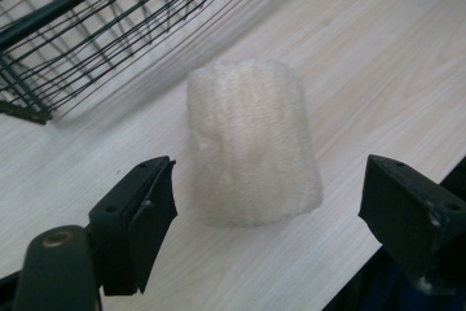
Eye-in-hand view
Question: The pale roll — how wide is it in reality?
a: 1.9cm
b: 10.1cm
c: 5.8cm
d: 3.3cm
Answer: c

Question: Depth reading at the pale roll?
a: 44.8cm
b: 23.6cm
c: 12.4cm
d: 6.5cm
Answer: c

